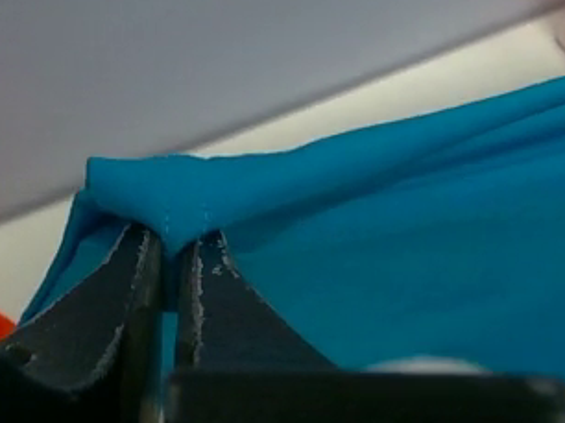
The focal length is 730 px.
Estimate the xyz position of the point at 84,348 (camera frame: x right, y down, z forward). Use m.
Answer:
(-0.022, 0.015, 0.078)

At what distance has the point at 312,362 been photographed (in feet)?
0.25

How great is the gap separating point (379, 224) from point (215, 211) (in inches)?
2.15

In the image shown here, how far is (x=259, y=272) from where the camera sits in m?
0.17

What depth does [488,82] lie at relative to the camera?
0.76 m

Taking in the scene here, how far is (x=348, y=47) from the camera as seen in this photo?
61.9 cm

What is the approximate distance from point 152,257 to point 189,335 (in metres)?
0.03

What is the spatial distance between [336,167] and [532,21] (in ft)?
2.46

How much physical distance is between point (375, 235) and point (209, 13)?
12.50 inches

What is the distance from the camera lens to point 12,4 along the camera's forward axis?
0.35 m

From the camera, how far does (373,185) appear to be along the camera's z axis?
6.76 inches

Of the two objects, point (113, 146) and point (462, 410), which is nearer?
point (462, 410)

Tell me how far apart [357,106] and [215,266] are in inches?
23.28

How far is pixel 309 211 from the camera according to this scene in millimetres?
168

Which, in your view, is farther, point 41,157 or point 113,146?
point 113,146

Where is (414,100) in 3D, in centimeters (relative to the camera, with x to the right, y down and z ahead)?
(12.7, -10.9, 71.2)

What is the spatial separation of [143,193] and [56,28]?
11.23 inches

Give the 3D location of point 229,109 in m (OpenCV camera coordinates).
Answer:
(-0.044, -0.084, 0.593)

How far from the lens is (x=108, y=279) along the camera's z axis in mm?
102

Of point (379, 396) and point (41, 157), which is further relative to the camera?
point (41, 157)

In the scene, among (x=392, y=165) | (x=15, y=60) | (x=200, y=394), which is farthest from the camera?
(x=15, y=60)

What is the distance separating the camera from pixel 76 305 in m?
0.09

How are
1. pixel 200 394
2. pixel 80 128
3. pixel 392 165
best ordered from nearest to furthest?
1. pixel 200 394
2. pixel 392 165
3. pixel 80 128
